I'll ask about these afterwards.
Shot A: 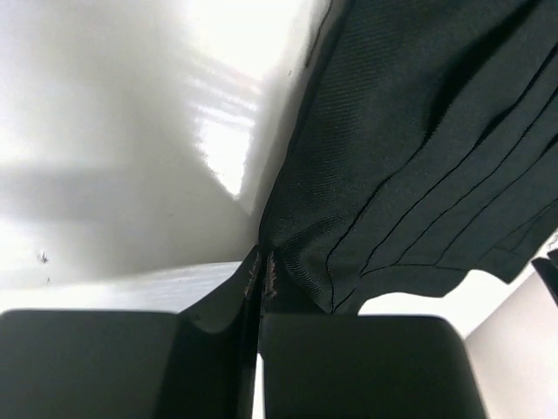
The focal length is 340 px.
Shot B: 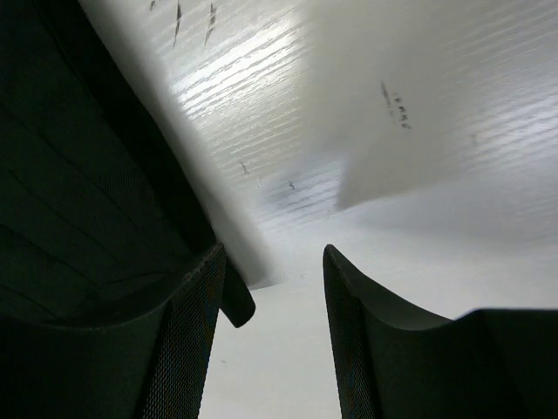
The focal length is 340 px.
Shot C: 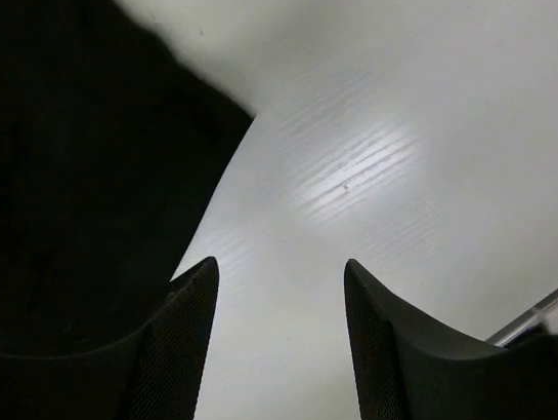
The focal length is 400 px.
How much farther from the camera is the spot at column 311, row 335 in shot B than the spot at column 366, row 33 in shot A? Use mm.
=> 120
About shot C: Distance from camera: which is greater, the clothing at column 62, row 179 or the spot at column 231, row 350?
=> spot at column 231, row 350
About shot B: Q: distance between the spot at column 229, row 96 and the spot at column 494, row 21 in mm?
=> 99
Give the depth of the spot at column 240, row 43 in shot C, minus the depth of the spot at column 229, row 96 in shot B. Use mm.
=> 72
